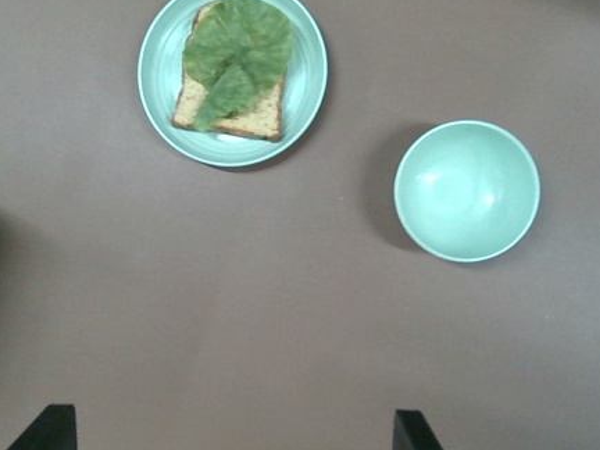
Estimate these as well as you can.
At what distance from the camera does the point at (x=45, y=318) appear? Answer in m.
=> 0.589 m.
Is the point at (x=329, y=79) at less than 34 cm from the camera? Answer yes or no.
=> No.
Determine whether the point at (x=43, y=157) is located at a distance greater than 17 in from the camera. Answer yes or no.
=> Yes.
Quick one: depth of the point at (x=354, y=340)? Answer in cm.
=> 57.9 cm.
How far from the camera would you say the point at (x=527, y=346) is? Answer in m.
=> 0.573 m.
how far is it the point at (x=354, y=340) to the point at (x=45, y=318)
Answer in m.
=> 0.347 m.
